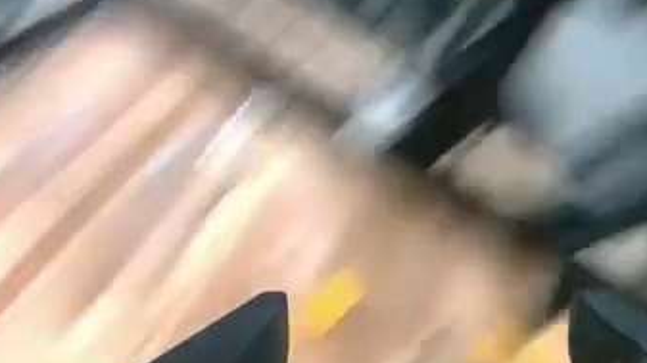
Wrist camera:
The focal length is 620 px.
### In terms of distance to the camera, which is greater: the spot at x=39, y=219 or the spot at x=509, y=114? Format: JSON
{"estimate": "spot at x=509, y=114"}

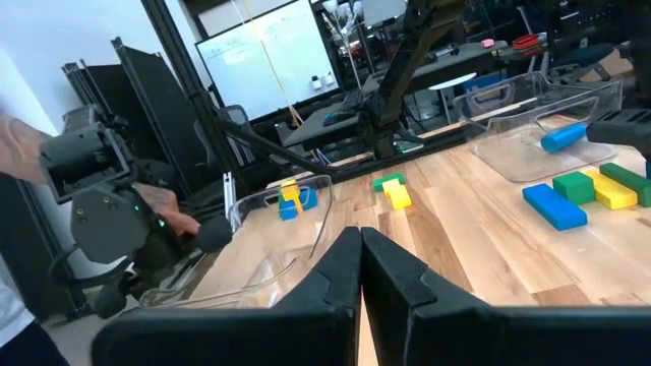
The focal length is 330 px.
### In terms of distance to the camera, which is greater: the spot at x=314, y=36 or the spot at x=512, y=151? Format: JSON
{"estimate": "spot at x=314, y=36"}

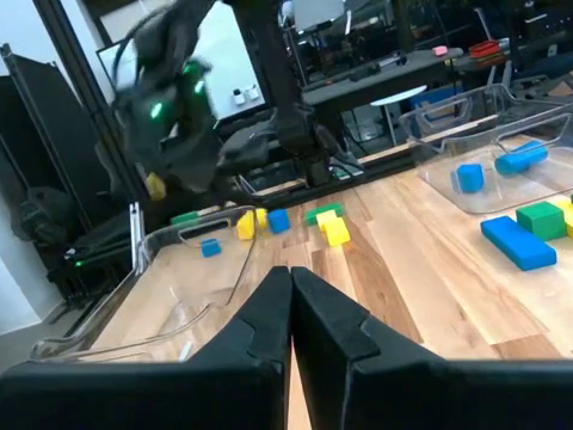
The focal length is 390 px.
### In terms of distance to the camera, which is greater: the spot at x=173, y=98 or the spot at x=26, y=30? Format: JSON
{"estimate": "spot at x=26, y=30"}

